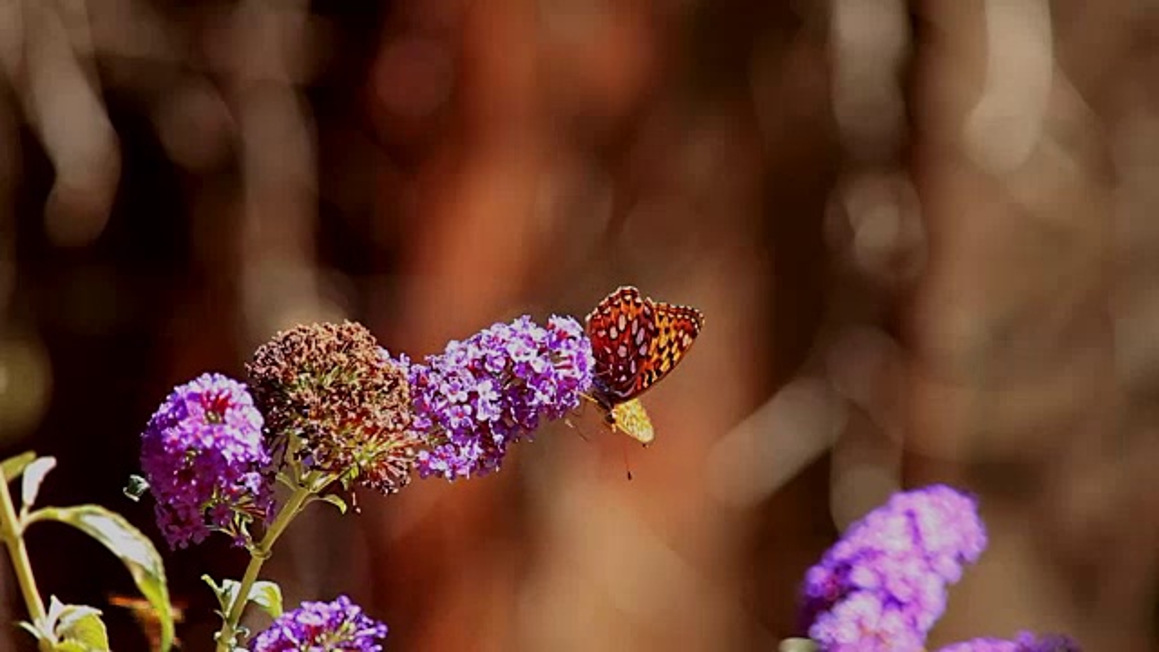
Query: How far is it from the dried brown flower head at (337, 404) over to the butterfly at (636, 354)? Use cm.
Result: approximately 11.3 centimetres
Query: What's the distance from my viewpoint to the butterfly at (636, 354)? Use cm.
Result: approximately 68.3 centimetres
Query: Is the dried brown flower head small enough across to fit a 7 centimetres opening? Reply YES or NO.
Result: YES
